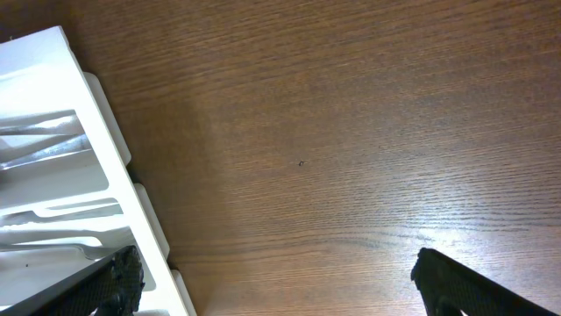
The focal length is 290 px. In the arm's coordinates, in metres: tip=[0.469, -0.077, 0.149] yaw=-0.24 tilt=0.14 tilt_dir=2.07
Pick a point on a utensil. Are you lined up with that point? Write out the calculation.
Utensil: at (76, 145)
Going straight down, the gripper lands at: (297, 139)
Gap right in the picture: about -0.201 m
Gap up in the picture: about -0.010 m
Picture right, in the arm's axes = (cos(yaw), sin(yaw)) = (cos(-0.24), sin(-0.24)) = (0.971, -0.238)
Picture up, in the arm's axes = (-sin(yaw), cos(yaw)) = (0.238, 0.971)
Move = gap right * picture right + gap up * picture up = -0.201 * (0.971, -0.238) + (-0.010) * (0.238, 0.971) = (-0.198, 0.038) m
Goal = tip + move = (0.469, -0.077) + (-0.198, 0.038) = (0.271, -0.039) m
Length of the move = sqrt((-0.198)^2 + 0.038^2) = 0.202 m
Lined up (within 0.02 m)? 0.202 >= 0.02, so no
